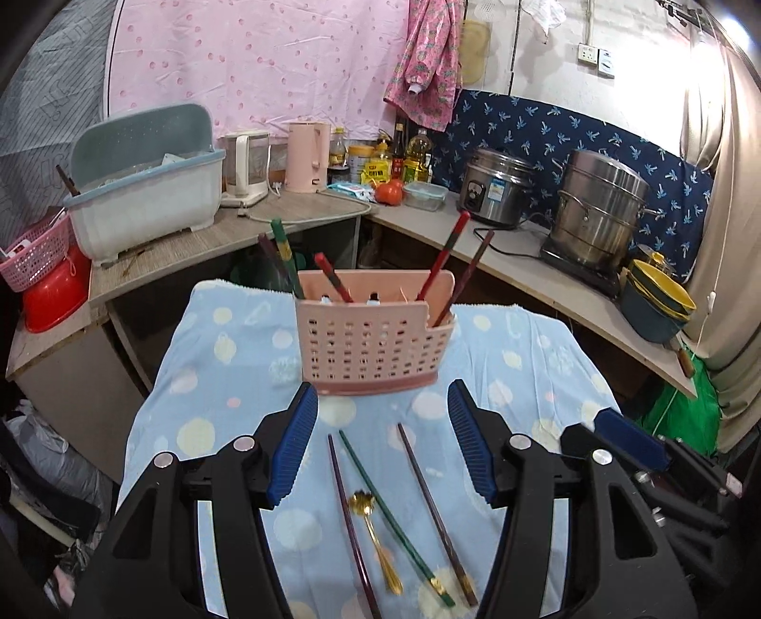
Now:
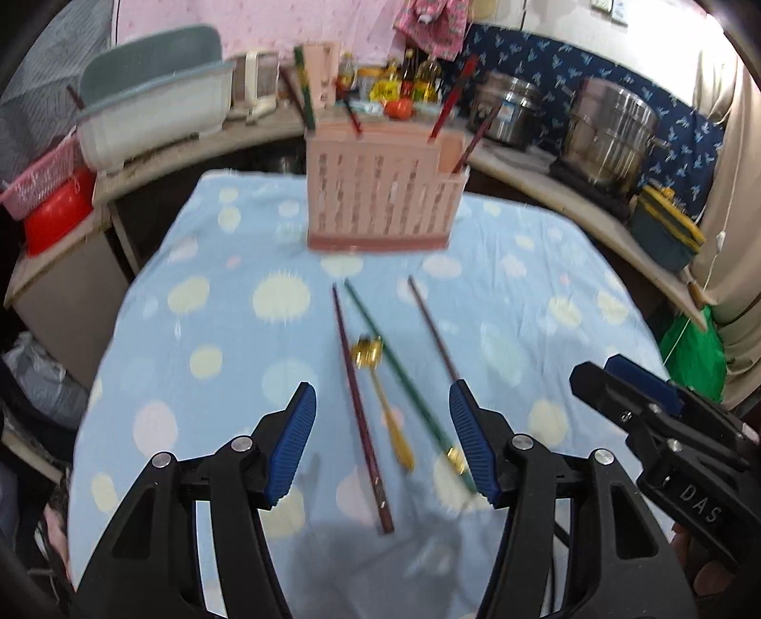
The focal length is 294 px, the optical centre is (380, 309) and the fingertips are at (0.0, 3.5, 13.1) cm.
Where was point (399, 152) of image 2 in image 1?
[387, 314]
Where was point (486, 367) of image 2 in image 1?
[466, 508]
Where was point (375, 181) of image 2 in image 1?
[365, 340]
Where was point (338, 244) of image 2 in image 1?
[332, 389]
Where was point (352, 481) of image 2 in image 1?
[353, 603]
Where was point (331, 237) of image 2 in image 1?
[325, 383]
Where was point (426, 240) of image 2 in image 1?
[416, 379]
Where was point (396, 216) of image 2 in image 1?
[386, 365]
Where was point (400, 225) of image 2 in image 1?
[390, 372]
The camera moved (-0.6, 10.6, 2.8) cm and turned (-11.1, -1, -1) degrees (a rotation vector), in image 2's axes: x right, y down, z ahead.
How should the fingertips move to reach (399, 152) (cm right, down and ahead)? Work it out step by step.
In image 1: (387, 314)
Lens distortion: too large to triangulate
Depth by eye ~ 26.3 cm
Right of the camera ~ 1.9 cm
Down from the camera ~ -15.7 cm
From the fingertips = (right, down, depth) - fingertips = (1.9, -15.7, 26.3) - (0.0, 3.5, 13.1) = (1.9, -19.2, 13.2) cm
Between the fingers? no
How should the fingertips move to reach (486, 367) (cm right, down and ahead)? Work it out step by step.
In image 1: (466, 508)
Lens distortion: too large to triangulate
Depth by eye ~ 25.9 cm
Right of the camera ~ 9.9 cm
Down from the camera ~ 5.4 cm
From the fingertips = (right, down, depth) - fingertips = (9.9, 5.4, 25.9) - (0.0, 3.5, 13.1) = (9.9, 1.9, 12.8) cm
Between the fingers? no
